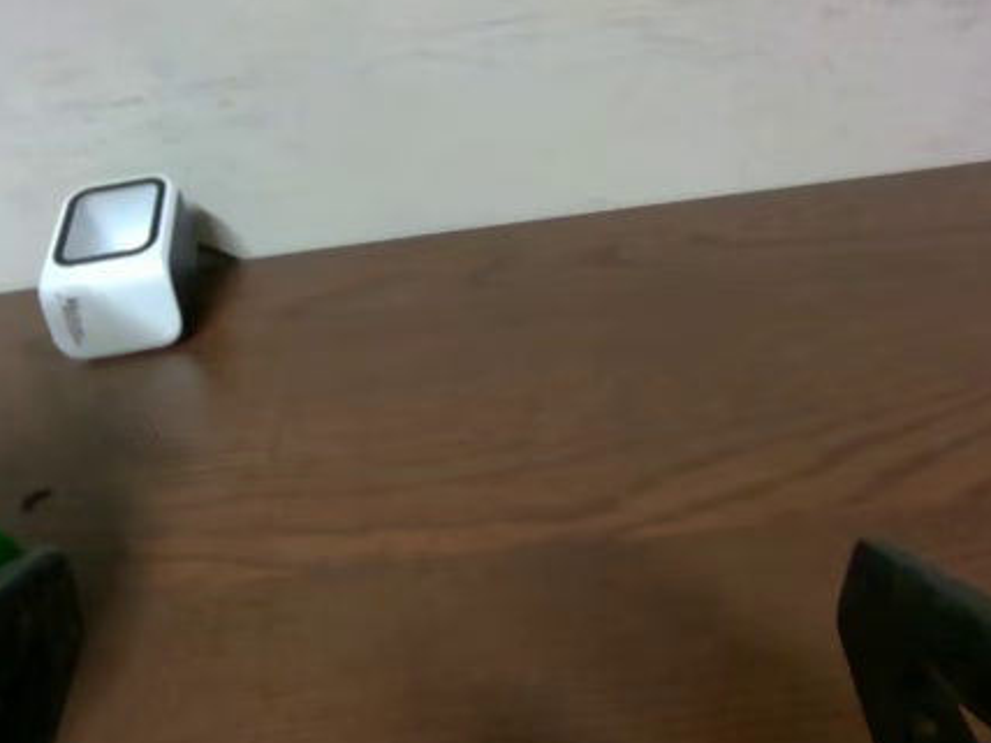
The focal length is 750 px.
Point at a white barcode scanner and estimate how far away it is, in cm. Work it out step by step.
Position in the image: (121, 258)
Edges: (39, 281), (194, 255)
Size in the image = √((194 − 39)² + (281 − 255)²) = 157 px
Physical size ≈ 10.1 cm
Distance from the camera = focal length × physical size ÷ size in the image = 750 × 10.1 ÷ 157 = 48.2 cm
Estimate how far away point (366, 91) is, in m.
0.549
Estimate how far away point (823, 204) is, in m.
0.546
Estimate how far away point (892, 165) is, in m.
0.574
